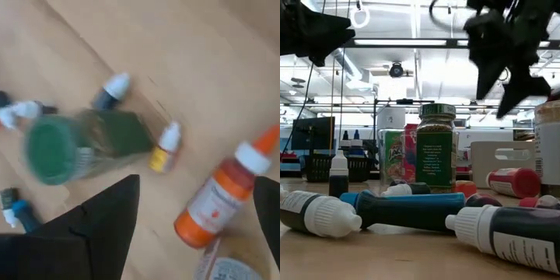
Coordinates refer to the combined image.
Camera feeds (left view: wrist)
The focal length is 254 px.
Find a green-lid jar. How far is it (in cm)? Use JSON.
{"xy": [78, 144], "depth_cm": 15.1}
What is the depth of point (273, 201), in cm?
8.7
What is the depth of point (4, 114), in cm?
29.4
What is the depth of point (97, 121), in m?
0.176
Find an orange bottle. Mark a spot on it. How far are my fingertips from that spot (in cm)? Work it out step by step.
Where the fingertips would meet: pixel (202, 184), depth ≈ 10.9 cm
Orange bottle: pixel (222, 193), depth ≈ 19.6 cm
Forward = object depth - fingertip depth = 19.6 - 10.9 = 8.7 cm
Right of the fingertips ≈ 2.4 cm
Down from the fingertips ≈ 2.2 cm
Total distance = √(forward² + right² + down²) = √(8.7² + 2.4² + 2.2²) = 9.3 cm
